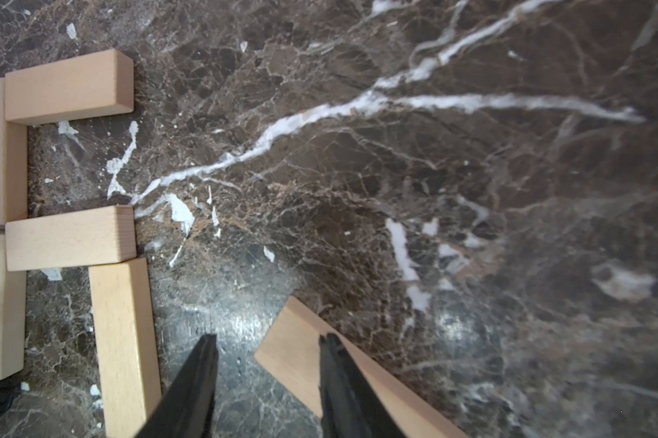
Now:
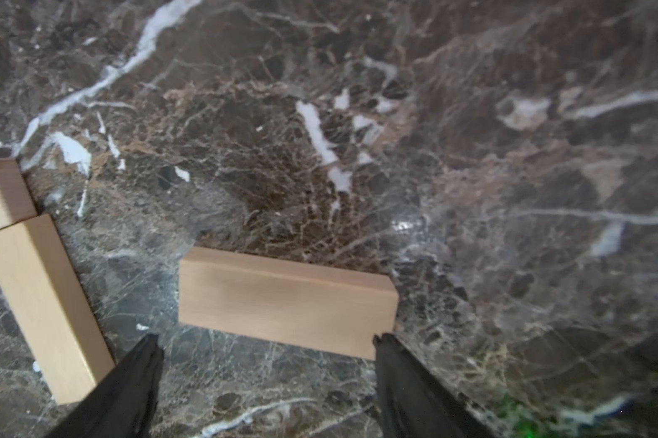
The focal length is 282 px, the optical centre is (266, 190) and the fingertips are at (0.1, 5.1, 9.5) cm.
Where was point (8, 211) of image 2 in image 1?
[119, 251]
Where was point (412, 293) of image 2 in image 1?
[480, 436]
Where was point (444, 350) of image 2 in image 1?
out of view
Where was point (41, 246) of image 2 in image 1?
[135, 287]
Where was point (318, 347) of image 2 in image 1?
out of view
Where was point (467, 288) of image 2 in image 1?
out of view
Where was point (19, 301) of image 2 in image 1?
[104, 329]
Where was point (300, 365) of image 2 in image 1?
out of view
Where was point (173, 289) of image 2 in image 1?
[236, 356]
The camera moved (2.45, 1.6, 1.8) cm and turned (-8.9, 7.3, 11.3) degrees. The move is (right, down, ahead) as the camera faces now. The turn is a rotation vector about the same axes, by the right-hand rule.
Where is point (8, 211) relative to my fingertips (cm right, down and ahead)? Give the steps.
Match in image 1: (119, 251)
Lens distortion: small
Without the rotation = (119, 251) rotated by (8.9, -7.3, -11.3) degrees = (87, 242)
Shift in x = 87 - 8 = 79 px
Pixels from centre = 87 - 266 = -179 px
Depth = (focal length × move right - pixels from centre × move ahead) / shift = (282 × 2.45 - (-179) × 1.8) / 79 = (690.9 - (-322.2)) / 79 = 1013.1 / 79 = 12.8 cm
Right of the camera = (x - centre x) × depth / focal length = (8 - 266) × 12.8 / 282 = -11.7 cm
Down from the camera = (y - centre y) × depth / focal length = (211 - 190) × 12.8 / 282 = 1.0 cm
From the fingertips = (right, down, depth) - fingertips = (-11.7, 1.0, 12.8) - (0.1, 5.1, 9.5) = (-11.8, -4.1, 3.3) cm
Between the fingers? no
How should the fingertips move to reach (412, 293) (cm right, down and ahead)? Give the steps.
Match in image 1: (480, 436)
Lens distortion: small
Without the rotation = (480, 436) rotated by (8.9, -7.3, -11.3) degrees = (443, 318)
Shift in x = 443 - 412 = 31 px
Pixels from centre = 443 - 266 = 177 px
Depth = (focal length × move right - pixels from centre × move ahead) / shift = (282 × 2.45 - 177 × 1.8) / 31 = (690.9 - 318.6) / 31 = 372.3 / 31 = 12.0 cm
Right of the camera ≈ 6.3 cm
Down from the camera ≈ 4.1 cm
From the fingertips = (right, down, depth) - fingertips = (6.3, 4.1, 12.0) - (0.1, 5.1, 9.5) = (6.2, -1.0, 2.5) cm
Between the fingers? no
